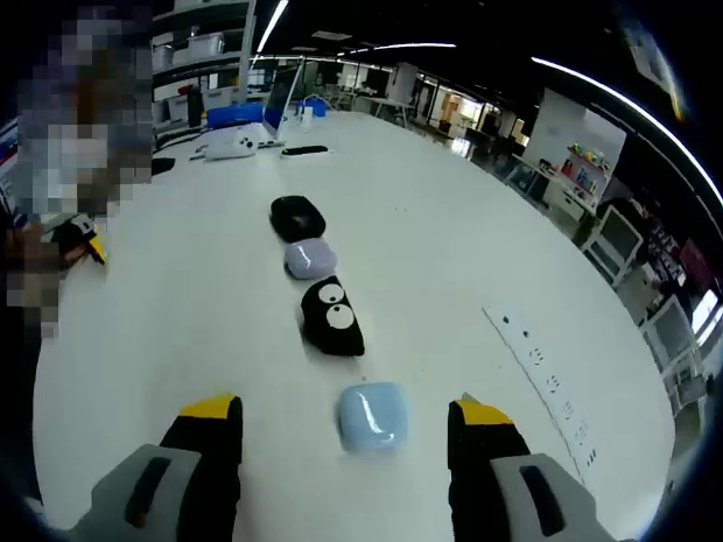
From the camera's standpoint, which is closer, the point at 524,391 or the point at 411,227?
the point at 524,391

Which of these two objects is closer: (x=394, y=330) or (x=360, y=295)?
(x=394, y=330)

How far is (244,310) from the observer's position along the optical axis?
0.207 metres

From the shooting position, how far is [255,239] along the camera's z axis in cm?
28.1

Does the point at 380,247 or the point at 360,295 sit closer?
the point at 360,295

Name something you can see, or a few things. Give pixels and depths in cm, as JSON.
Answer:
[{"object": "plain black case", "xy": [296, 217], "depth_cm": 28.4}, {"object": "flush socket panel", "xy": [542, 363], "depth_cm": 21.8}, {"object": "lavender case", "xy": [310, 259], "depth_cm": 24.2}, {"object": "laptop", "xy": [281, 98], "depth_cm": 54.0}, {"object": "light blue case", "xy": [372, 415], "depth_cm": 14.3}, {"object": "white table", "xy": [159, 340], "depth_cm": 16.1}]

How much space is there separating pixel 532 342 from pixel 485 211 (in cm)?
33.4

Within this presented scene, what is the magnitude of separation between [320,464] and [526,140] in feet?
18.955

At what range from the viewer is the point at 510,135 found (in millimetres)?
4124

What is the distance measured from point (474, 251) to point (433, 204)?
0.447ft

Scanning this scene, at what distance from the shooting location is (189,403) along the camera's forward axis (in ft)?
0.436

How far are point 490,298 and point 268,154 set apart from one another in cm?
54.9

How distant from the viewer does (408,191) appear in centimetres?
46.2

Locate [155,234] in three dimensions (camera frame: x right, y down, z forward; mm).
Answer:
(-293, -58, 260)

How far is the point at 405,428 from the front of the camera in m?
0.142

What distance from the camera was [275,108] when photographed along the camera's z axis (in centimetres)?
58.4

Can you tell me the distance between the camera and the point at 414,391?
181 mm

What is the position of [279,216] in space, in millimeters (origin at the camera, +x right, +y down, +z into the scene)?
(-103, -70, 294)
